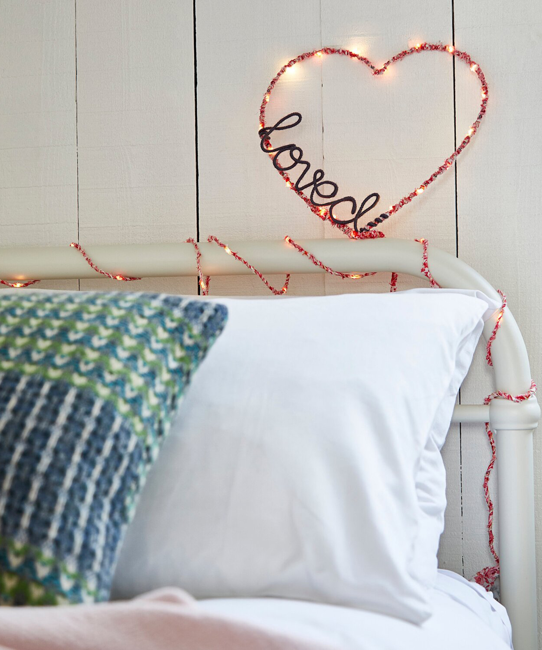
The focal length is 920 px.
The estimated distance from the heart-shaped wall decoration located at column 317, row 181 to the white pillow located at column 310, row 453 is 57 cm.
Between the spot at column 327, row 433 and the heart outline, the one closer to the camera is the spot at column 327, row 433.
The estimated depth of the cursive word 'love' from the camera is 146 cm.
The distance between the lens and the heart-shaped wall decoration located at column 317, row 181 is 148 cm.
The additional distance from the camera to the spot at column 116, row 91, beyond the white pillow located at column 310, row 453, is 51 cm.
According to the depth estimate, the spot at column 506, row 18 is 146 cm from the camera.
